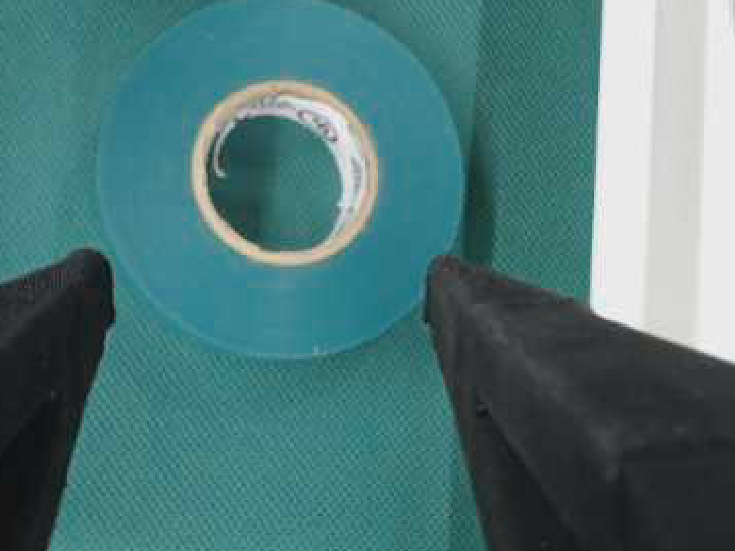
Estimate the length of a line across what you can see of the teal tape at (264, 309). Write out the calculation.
True size: about 7.1 cm
Opposite edges: (190, 329), (370, 23)
Apparent size = sqrt((370 - 190)^2 + (329 - 23)^2) = 355 px
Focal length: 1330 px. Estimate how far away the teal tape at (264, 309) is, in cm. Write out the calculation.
Depth = focal length * true size / apparent size = 1330 * 7.1 / 355 = 26.6 cm
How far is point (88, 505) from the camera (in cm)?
25.7
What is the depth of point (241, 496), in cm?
26.3
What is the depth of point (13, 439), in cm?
11.8
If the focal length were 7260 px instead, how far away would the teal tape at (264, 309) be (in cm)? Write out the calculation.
Depth = focal length * true size / apparent size = 7260 * 7.1 / 355 = 145.2 cm
